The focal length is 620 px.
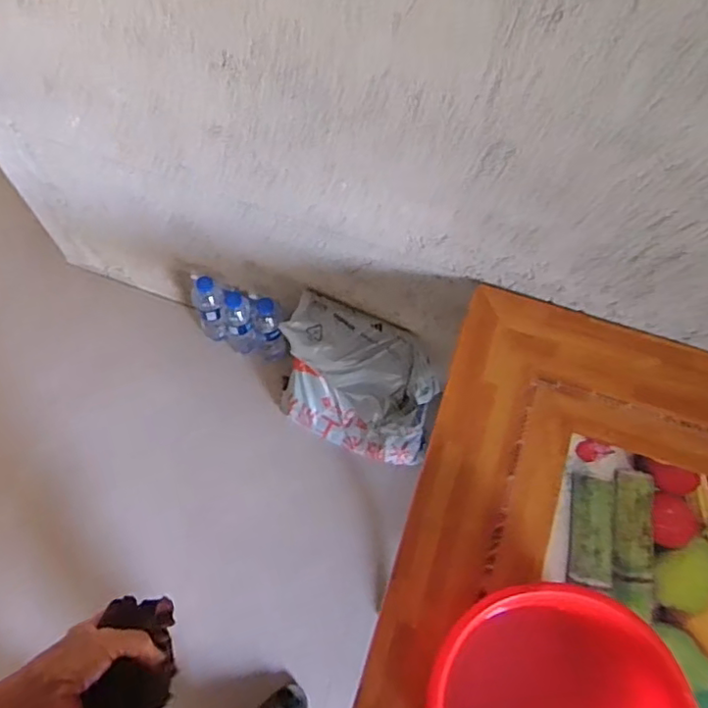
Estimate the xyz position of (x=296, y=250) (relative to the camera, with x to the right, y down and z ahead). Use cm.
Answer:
(-9.7, -17.2, 102.6)

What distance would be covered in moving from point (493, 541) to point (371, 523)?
509mm

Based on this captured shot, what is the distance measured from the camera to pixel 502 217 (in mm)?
784

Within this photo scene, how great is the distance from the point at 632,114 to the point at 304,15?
12.86 inches

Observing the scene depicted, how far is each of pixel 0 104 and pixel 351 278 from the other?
60.9 cm

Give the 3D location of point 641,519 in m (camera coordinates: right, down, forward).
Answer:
(0.373, 0.215, 0.826)

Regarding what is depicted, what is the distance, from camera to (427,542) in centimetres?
79.9

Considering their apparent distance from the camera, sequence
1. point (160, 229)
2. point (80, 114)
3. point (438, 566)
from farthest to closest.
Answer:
point (160, 229)
point (80, 114)
point (438, 566)

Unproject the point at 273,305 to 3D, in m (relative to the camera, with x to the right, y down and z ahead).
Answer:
(-0.159, -0.094, 1.193)

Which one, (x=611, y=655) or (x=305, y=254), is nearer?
(x=611, y=655)

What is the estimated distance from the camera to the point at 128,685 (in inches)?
18.08

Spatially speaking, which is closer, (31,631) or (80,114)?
(80,114)

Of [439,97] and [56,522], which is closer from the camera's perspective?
[439,97]

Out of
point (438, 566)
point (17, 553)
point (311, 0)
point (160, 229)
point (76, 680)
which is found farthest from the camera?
point (17, 553)

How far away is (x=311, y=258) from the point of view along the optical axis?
1.026 metres

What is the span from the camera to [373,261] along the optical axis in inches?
38.37

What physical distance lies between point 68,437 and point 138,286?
420mm

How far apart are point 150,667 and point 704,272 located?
2.385ft

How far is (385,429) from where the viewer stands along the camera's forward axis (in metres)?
1.107

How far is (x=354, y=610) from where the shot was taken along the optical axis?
1.224 metres

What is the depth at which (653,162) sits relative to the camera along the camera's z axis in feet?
2.103

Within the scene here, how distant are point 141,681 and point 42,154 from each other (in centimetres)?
87.9

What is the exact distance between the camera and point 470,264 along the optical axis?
0.902 meters
